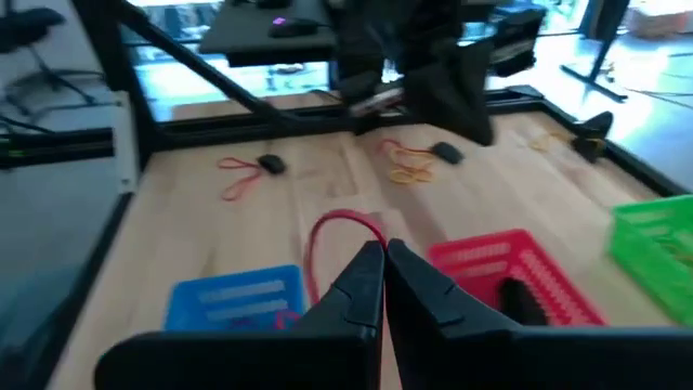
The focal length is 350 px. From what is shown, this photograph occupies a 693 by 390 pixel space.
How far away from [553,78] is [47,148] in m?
3.42

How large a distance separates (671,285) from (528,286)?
13.1cm

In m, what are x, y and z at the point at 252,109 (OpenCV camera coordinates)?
(-0.165, -0.141, 0.581)

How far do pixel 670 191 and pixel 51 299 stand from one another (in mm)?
768

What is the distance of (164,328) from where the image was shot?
27.8 centimetres

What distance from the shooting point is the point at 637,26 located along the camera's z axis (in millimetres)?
3406

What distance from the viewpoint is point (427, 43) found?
11.50 inches

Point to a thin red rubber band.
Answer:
(329,234)

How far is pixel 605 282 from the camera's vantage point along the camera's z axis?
1.238 feet

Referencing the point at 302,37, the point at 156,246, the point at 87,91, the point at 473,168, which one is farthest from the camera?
the point at 87,91

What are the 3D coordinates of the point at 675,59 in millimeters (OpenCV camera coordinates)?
(3067, -1296, 3333)

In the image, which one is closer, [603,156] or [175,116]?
[603,156]

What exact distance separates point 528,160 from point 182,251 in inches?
20.40

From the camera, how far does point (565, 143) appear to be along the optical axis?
59.9 centimetres

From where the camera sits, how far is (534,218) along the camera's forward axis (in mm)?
457

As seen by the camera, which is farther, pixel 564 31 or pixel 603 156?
pixel 564 31

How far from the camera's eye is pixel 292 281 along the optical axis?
1.062ft

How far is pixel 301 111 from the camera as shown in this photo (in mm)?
658
